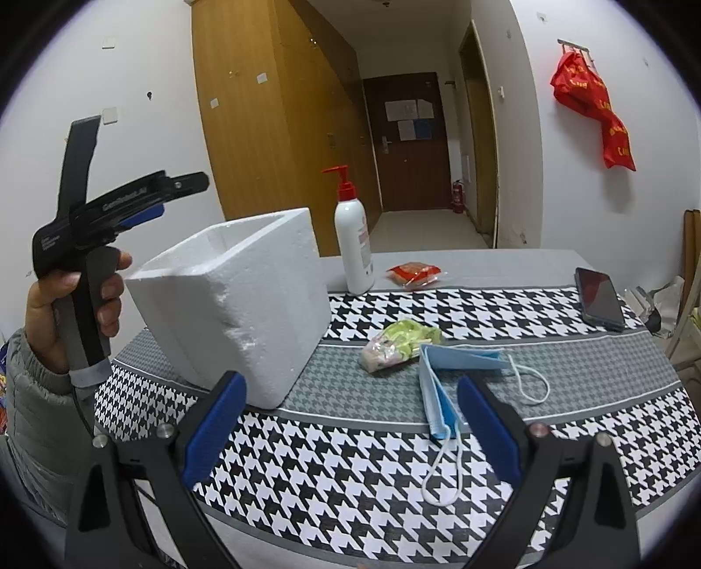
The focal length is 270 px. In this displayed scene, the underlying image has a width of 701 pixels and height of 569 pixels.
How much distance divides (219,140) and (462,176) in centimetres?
310.5

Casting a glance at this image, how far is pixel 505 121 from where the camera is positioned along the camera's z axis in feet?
4.015

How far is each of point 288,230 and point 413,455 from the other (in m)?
0.243

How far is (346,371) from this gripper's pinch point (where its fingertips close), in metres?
0.168

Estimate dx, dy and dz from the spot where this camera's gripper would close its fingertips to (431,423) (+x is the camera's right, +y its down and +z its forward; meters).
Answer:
(0.065, 0.067, 0.068)

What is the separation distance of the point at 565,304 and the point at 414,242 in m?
2.442

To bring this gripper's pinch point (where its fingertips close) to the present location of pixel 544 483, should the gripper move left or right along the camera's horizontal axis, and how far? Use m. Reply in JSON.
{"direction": "right", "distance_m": 0.047}

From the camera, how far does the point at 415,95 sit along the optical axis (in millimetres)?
2806

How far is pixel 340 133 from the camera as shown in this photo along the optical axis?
2063 mm

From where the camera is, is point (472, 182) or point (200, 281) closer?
point (200, 281)

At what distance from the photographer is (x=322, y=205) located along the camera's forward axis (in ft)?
5.612

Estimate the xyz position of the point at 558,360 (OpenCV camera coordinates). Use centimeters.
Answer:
(23.5, 7.0, 23.2)

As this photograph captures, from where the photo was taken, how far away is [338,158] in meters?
2.008

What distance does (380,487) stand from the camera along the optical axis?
0.562 feet

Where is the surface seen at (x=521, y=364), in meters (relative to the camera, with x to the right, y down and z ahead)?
(0.186, 0.073, 0.245)

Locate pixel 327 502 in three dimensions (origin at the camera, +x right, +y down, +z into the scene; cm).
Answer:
(-1.9, 16.0, 16.5)

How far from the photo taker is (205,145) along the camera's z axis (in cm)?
132.1

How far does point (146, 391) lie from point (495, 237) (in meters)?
2.284

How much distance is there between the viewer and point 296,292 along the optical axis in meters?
0.284

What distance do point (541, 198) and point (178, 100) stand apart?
2067 millimetres

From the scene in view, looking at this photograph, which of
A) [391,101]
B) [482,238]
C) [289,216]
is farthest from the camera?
[391,101]

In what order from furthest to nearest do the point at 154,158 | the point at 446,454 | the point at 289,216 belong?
the point at 154,158
the point at 289,216
the point at 446,454

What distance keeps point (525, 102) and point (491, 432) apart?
1549mm

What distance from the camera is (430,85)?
2667 mm

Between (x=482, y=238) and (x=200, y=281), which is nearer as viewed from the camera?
(x=200, y=281)

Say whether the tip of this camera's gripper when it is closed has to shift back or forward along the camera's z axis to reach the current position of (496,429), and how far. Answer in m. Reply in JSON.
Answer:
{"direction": "back", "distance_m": 0.057}

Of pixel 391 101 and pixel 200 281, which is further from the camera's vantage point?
pixel 391 101
